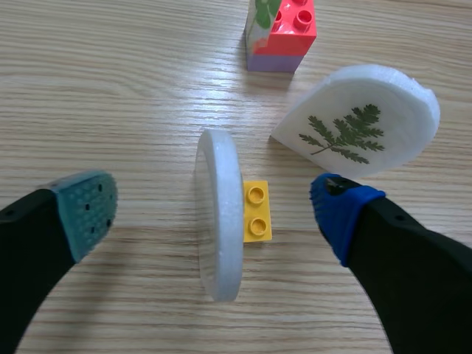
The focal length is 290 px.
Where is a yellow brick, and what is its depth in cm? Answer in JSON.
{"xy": [256, 211], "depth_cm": 15.6}
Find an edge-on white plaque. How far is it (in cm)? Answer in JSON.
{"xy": [219, 222], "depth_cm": 9.0}
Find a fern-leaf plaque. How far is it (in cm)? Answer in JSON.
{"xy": [361, 129], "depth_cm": 12.7}
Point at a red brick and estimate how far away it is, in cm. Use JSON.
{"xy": [284, 33], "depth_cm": 15.5}
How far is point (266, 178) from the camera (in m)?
0.180
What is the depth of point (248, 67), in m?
0.188
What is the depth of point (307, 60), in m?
0.199
